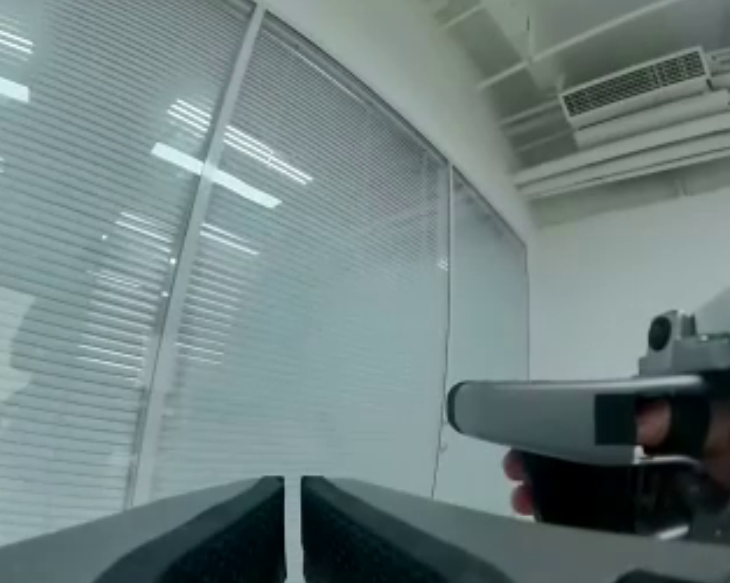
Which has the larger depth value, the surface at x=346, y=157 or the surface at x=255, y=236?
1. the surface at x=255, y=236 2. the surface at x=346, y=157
2.
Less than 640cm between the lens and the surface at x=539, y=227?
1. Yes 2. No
1.
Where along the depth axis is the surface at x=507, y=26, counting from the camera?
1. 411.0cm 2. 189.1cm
2.
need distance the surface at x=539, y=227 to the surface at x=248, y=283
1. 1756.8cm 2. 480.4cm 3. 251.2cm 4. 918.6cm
3.
